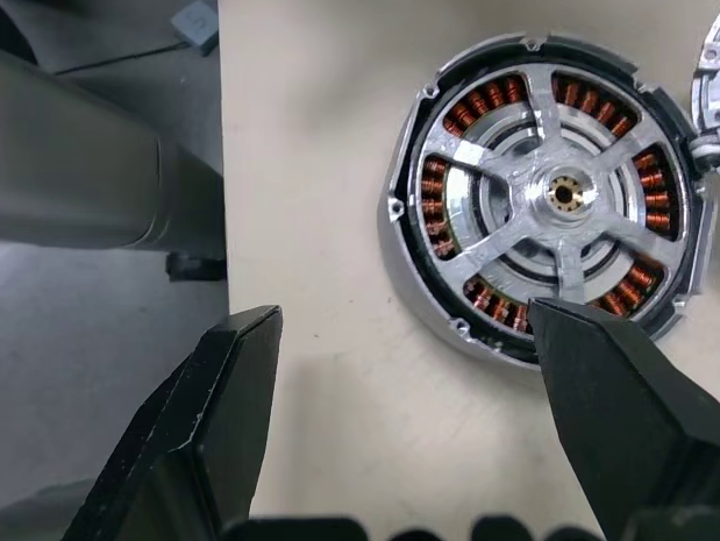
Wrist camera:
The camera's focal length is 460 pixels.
1. I want to know how far the housing at (544, 199) is from the camera. Round it. Tell me briefly.
5 inches.
2. how far between the spot at (148, 143) and the housing at (544, 199)
Round it. Tell me briefly.
Around 10 inches.
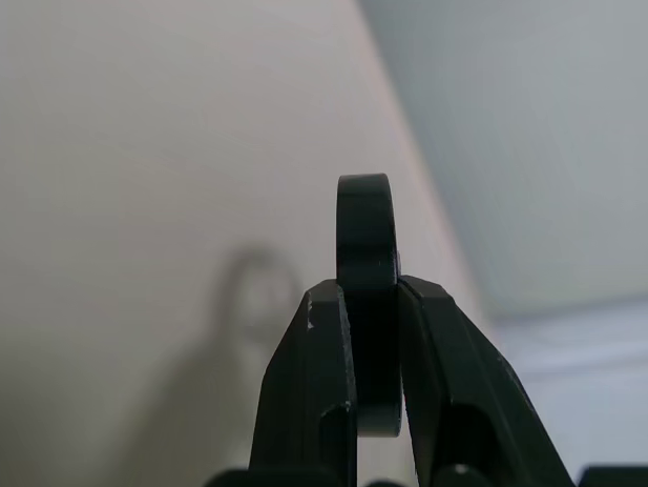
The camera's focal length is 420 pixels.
3. I want to know how far the rotor at (364, 226) is from the camera. Round it. Tell me briefly.
4 inches.
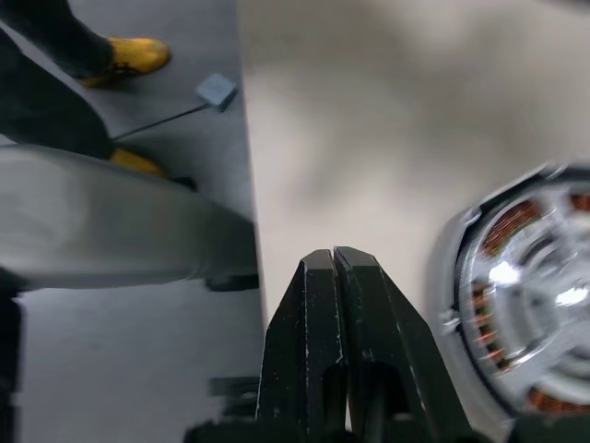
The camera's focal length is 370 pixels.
4. I want to know how far the yellow shoe at (129, 56) is from the camera. Round it. Tell me briefly.
34 inches.
